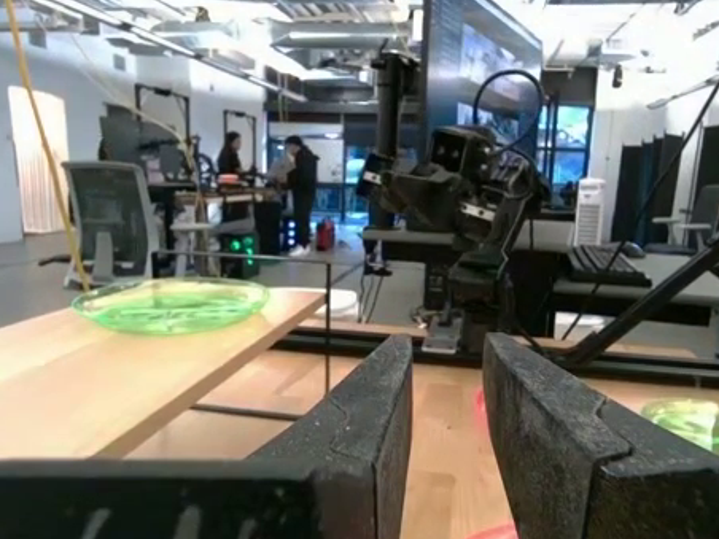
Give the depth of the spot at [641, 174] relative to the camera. 4.47 m
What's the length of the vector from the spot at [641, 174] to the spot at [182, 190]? 3.95 m
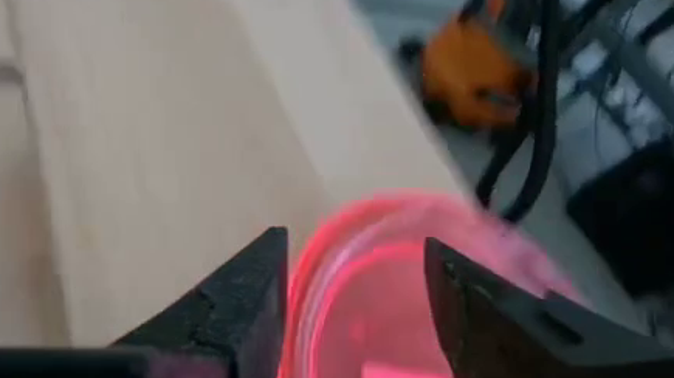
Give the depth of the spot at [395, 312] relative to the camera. 0.19 m
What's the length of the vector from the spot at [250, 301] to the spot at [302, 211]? 0.13 m
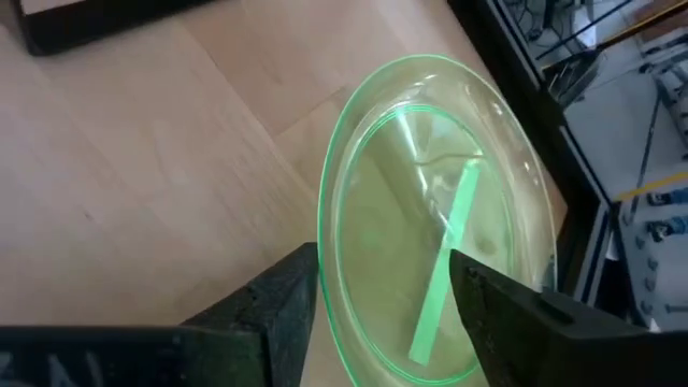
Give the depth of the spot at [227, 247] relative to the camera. 0.11 m
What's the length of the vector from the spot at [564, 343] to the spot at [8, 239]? 0.12 m
